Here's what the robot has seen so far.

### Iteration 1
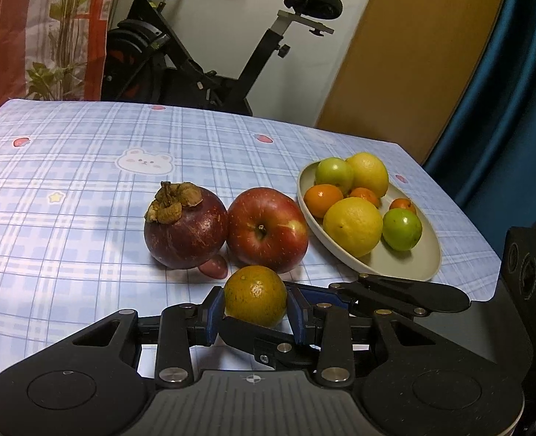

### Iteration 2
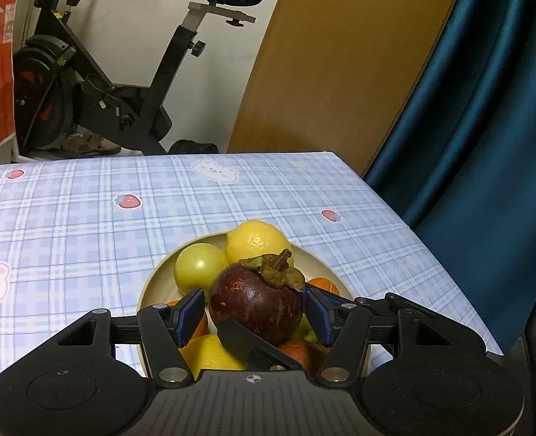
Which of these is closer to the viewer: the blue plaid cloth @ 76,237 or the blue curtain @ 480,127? Pretty sure it's the blue plaid cloth.
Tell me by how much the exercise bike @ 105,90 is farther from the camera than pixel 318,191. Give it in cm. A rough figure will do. 22 cm, approximately.
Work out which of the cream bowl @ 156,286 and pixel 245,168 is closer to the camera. That's the cream bowl @ 156,286.
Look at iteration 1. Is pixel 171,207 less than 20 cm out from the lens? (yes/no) Yes
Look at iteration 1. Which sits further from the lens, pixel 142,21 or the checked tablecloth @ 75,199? I think pixel 142,21.
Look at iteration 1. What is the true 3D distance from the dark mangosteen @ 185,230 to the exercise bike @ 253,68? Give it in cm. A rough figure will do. Close to 91 cm.
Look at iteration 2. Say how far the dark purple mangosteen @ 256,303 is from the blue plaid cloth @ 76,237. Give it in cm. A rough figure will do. About 17 cm, straight-line.
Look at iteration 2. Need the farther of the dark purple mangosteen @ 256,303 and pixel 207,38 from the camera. It's pixel 207,38.
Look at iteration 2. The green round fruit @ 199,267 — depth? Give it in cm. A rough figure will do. It's about 17 cm away.
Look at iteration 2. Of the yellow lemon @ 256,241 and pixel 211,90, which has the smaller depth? Closer: the yellow lemon @ 256,241
